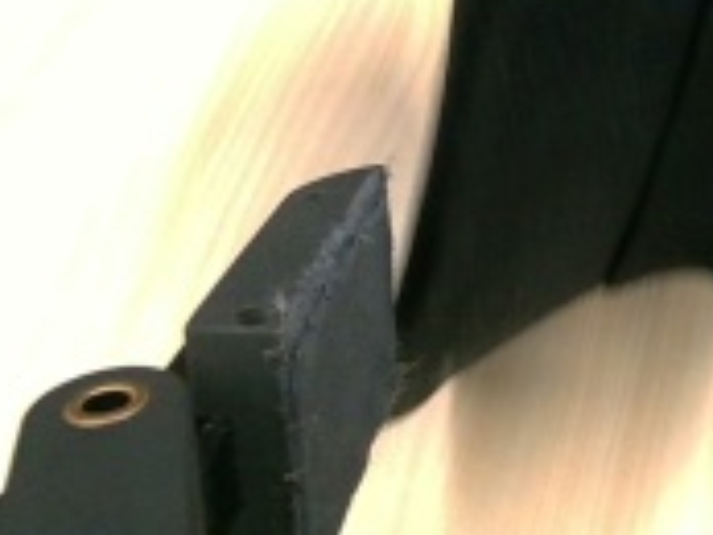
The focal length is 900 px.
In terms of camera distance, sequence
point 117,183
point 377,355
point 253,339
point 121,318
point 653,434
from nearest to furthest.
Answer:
point 253,339 → point 377,355 → point 653,434 → point 121,318 → point 117,183

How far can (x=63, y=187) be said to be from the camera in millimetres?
383

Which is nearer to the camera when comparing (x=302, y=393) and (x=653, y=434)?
(x=302, y=393)

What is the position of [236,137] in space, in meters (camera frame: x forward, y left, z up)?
(0.383, 0.047, 0.054)

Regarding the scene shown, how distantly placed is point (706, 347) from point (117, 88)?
0.268m

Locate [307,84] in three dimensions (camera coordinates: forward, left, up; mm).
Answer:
(393, 20, 79)

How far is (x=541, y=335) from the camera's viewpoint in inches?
12.44

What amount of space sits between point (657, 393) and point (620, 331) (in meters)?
0.026

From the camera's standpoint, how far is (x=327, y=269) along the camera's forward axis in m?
0.082

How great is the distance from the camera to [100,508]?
6.1cm

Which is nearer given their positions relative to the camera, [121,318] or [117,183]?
[121,318]

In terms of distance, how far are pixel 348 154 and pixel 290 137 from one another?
0.026 metres

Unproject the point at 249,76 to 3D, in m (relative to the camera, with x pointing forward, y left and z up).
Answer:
(0.400, 0.045, 0.084)

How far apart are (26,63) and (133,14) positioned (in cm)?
4.9

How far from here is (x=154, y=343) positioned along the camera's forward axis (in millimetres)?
341

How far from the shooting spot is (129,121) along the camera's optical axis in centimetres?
39.7

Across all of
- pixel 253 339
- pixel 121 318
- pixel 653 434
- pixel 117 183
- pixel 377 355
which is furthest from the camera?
pixel 117 183

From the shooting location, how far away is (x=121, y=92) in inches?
15.98

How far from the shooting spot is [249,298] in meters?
0.076

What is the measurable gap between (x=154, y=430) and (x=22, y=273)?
0.316 meters

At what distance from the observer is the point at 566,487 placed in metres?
0.289

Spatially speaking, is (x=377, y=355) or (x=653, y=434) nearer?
(x=377, y=355)

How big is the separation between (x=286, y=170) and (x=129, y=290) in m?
0.073
